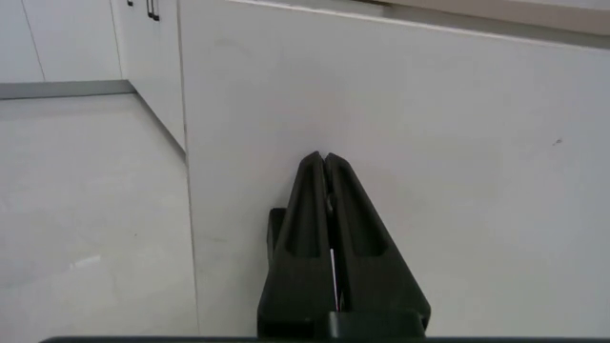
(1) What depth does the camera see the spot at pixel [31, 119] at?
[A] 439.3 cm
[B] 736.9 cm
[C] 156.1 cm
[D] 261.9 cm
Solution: [C] 156.1 cm
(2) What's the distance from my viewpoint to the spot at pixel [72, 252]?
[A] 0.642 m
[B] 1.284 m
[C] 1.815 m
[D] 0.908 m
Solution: [D] 0.908 m
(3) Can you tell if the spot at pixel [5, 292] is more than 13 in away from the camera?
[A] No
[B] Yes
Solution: [B] Yes
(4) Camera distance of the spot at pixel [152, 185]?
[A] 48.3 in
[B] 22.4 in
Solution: [A] 48.3 in
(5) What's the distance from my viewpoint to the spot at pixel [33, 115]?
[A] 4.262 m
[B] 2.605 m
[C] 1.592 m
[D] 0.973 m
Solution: [C] 1.592 m
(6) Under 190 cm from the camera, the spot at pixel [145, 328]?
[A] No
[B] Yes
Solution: [B] Yes
